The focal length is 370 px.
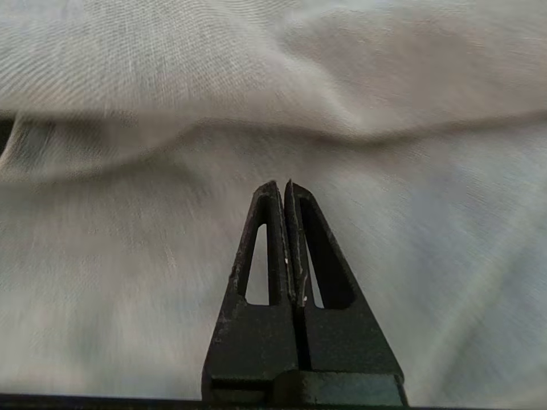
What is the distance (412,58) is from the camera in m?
0.154

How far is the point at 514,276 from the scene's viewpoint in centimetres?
15.8

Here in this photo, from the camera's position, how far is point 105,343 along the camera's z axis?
140 mm

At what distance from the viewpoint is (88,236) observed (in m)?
0.146

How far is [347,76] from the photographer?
0.151 m

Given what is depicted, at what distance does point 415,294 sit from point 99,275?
131mm

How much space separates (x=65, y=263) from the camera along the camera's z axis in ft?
0.472

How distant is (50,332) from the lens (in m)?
0.138

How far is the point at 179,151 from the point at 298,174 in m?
0.050

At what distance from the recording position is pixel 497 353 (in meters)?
0.157

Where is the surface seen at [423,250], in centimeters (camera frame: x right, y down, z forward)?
(6.3, 2.0, 16.0)

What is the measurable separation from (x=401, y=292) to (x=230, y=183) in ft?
0.275

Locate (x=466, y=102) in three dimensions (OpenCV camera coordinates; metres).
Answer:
(0.081, -0.043, 0.160)

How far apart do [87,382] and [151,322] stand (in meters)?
0.032

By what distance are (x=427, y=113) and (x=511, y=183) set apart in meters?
0.046

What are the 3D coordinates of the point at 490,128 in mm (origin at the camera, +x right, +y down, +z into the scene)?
(96, -34, 169)

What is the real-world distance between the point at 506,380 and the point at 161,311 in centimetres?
14.5

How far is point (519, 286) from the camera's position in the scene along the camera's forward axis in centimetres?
15.9
